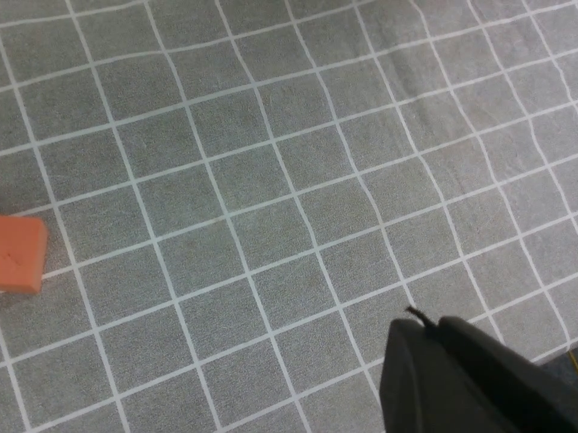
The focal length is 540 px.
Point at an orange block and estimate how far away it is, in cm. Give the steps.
Position in the image: (4, 250)
Edge pixels: (0, 290), (7, 216)
Apparent span = √((7 − 0)² + (290 − 216)²) = 74 px
Real span ≈ 3.8 cm
Depth = focal length × real span / apparent span = 540 × 3.8 / 74 = 27.7 cm
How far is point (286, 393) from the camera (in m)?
0.321
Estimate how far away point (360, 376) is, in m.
0.333
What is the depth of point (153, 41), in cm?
35.6
